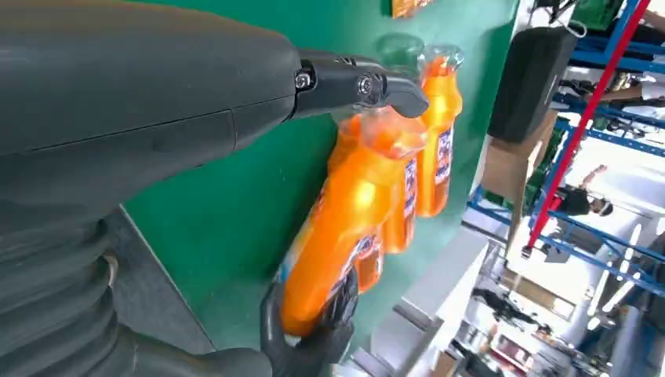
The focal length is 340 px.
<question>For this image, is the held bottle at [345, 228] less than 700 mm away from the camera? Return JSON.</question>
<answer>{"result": true}</answer>
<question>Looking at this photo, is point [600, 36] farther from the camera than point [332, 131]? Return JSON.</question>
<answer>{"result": true}</answer>
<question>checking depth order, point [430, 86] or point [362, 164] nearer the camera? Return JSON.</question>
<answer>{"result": "point [362, 164]"}</answer>
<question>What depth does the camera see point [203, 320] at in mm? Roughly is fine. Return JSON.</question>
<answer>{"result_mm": 346}</answer>
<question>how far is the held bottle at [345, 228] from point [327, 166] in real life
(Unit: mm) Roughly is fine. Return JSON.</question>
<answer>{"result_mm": 83}</answer>
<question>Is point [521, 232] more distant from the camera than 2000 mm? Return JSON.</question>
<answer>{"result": false}</answer>
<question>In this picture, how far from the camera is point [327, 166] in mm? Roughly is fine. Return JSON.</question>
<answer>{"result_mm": 393}</answer>
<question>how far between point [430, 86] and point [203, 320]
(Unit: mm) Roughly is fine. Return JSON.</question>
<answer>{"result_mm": 400}</answer>
